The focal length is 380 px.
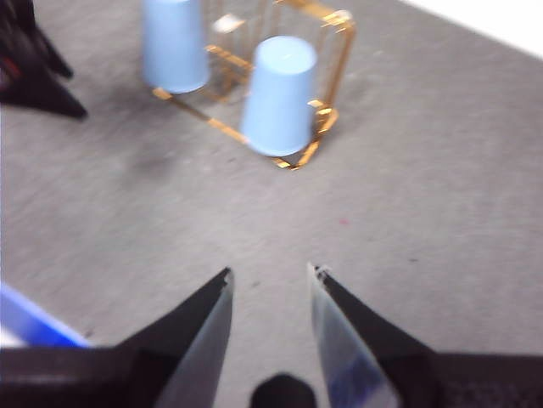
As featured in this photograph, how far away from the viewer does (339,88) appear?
0.57 meters

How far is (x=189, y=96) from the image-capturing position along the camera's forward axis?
526mm

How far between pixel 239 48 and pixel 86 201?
12.91 inches

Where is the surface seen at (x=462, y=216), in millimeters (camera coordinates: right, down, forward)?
(230, 17, 480)

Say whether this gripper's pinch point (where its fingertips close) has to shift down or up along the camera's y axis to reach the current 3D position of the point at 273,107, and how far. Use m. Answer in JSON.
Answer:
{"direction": "up", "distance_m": 0.123}

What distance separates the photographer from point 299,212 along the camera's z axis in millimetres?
453

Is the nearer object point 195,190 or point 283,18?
point 195,190

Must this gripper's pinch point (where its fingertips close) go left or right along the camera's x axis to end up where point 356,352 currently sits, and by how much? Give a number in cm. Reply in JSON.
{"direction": "right", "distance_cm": 1.8}

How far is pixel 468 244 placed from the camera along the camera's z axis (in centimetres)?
46.0

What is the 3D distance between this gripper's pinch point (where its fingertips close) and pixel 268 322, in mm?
265

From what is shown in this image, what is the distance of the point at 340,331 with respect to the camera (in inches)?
3.86

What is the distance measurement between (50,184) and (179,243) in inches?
6.30

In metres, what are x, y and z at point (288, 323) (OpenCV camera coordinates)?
(0.010, 0.121, 0.384)

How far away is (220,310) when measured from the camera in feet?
0.34

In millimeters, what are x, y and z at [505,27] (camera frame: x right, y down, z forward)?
(405, -313, 684)

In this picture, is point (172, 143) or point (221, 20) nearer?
point (221, 20)

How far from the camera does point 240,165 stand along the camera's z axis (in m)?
0.48

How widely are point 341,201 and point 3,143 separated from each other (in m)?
0.40

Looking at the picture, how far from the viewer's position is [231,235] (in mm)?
425

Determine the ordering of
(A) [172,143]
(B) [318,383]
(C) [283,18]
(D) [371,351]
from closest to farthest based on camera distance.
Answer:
(D) [371,351], (B) [318,383], (A) [172,143], (C) [283,18]

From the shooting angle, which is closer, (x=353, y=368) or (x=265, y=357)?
(x=353, y=368)

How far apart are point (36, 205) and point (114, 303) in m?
0.14

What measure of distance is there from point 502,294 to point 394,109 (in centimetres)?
28.7

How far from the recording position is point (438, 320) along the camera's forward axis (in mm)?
406

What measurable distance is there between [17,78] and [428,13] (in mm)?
684

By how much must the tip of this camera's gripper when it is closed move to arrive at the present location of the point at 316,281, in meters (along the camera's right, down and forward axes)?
(0.012, -0.001, -0.013)

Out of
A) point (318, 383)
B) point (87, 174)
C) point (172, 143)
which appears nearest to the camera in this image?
point (318, 383)
